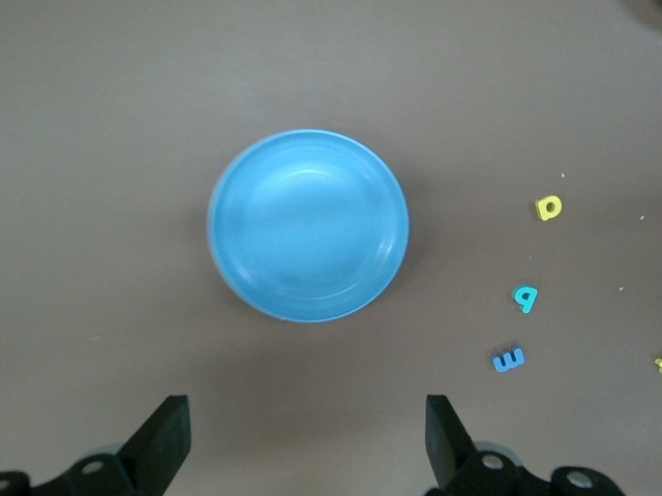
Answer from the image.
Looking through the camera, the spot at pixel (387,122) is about 402 mm away.
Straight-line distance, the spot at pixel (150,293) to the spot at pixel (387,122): 308 mm.
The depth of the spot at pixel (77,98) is 373 mm.
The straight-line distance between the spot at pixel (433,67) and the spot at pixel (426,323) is 275 mm.
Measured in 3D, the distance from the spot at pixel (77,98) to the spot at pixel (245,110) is 156 mm.
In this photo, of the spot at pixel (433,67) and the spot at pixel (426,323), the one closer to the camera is the spot at pixel (433,67).
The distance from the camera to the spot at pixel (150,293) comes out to 429 mm.
